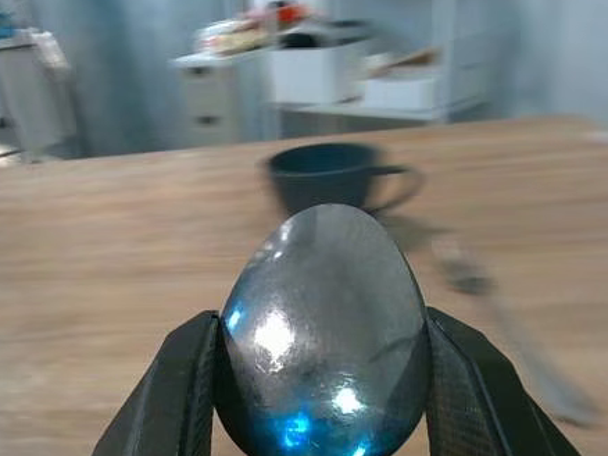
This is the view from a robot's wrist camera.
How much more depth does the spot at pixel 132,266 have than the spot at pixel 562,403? 18.2cm
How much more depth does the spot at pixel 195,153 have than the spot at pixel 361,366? 69.6cm
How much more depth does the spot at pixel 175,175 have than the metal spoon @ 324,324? 62.0cm
